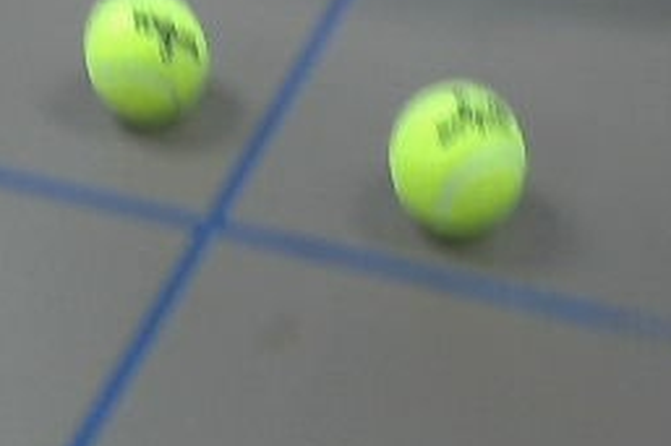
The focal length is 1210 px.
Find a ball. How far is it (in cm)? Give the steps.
Location: (458, 142)
Edge pixels: (458, 82), (458, 238)
Size in pixels = 238 − 82 = 156 px
Actual size ≈ 8.2 cm
Distance from the camera = focal length × actual size ÷ size in pixels = 1210 × 8.2 ÷ 156 = 63.6 cm
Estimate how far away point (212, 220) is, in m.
0.661
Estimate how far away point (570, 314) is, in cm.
61.0
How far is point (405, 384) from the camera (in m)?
0.572
